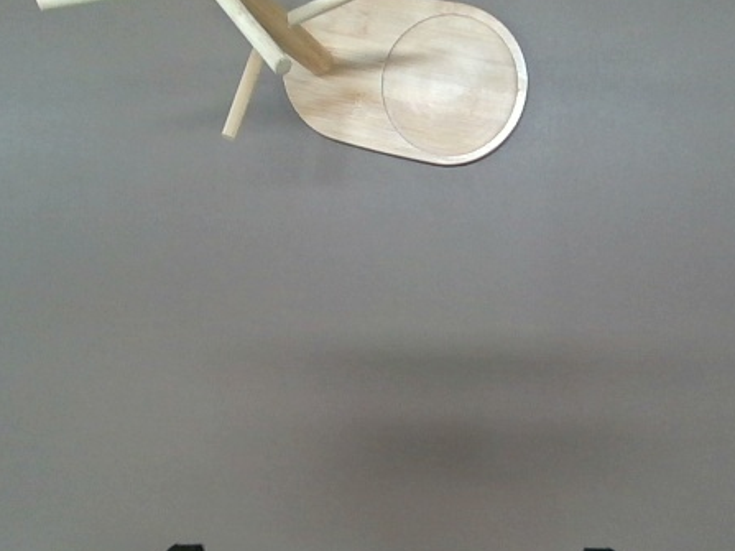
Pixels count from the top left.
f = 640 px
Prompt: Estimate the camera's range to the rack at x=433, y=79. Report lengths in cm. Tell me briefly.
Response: 56.7 cm from the camera.

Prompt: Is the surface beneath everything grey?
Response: Yes, it's grey.

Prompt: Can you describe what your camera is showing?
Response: I see a light wooden stand with several round pegs and an oval base at the top of the view, on a plain grey surface.

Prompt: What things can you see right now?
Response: A wooden stand with pegs, a grey surface, and small dark tips at the bottom edge.

